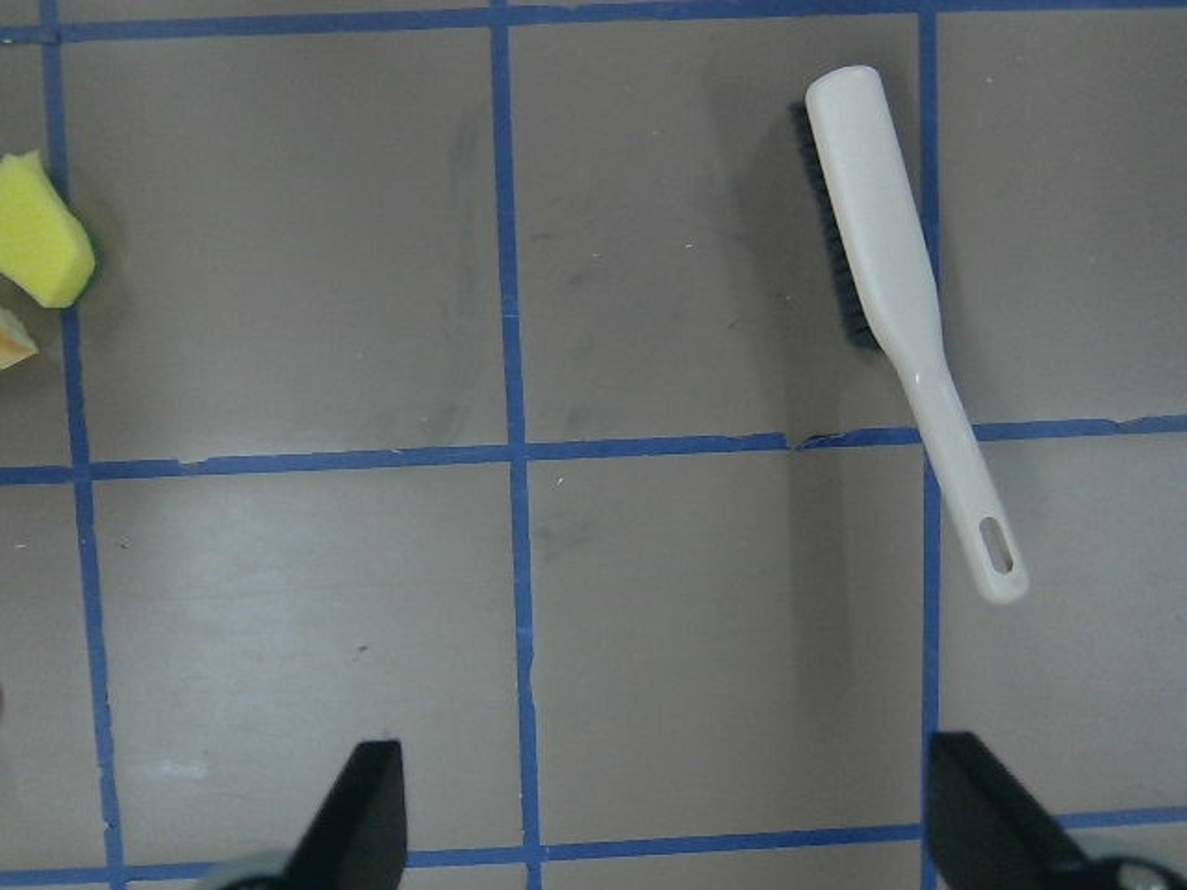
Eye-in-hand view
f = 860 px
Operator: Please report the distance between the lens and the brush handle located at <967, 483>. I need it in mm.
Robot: 419 millimetres
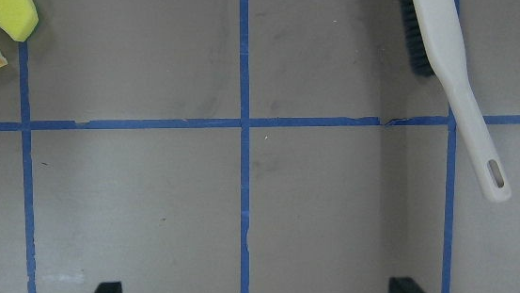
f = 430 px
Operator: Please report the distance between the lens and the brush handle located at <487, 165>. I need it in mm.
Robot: 421 millimetres
